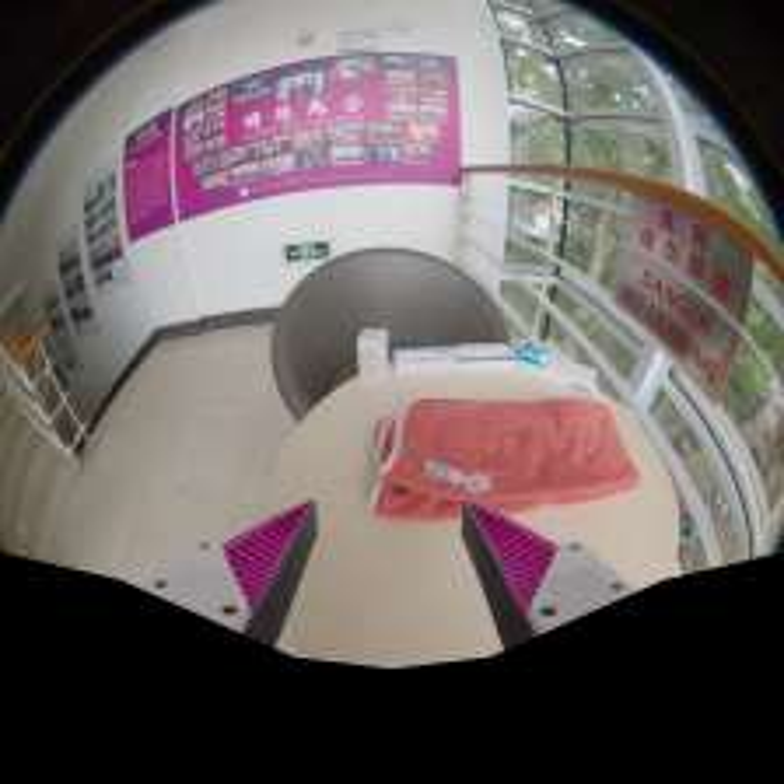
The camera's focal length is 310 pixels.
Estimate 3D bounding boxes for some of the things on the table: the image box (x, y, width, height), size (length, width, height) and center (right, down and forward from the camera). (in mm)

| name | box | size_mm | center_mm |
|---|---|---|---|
| red folded towel | [371, 399, 269, 123] | [357, 171, 36] | [159, 73, 364] |

